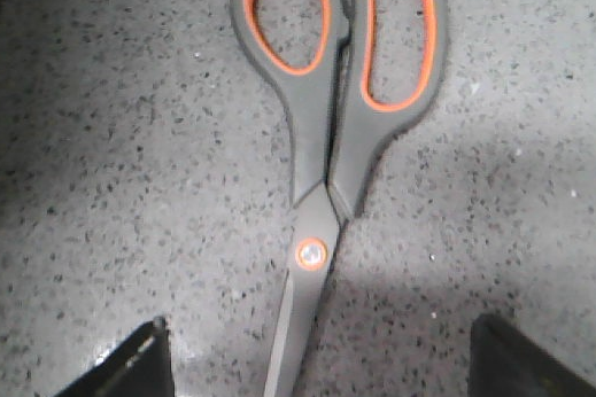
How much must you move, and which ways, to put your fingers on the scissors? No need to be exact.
right by 0 inches; up by 1 inch; forward by 3 inches

